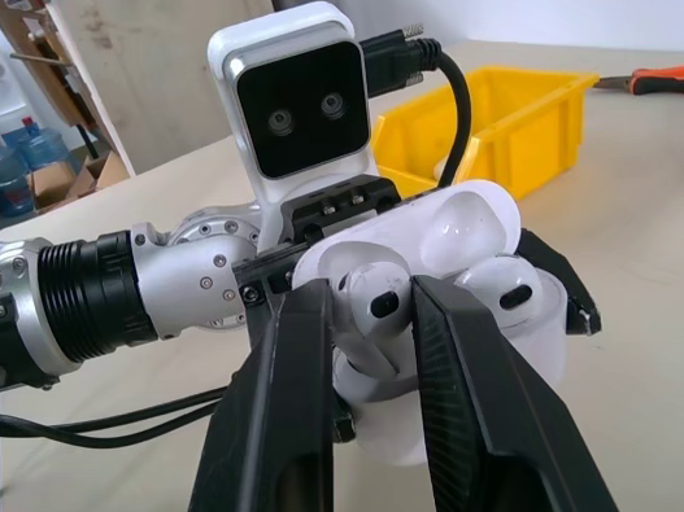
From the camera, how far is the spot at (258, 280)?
15.8 cm
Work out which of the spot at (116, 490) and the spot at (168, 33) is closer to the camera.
the spot at (116, 490)
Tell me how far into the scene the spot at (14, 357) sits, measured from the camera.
21.6 cm
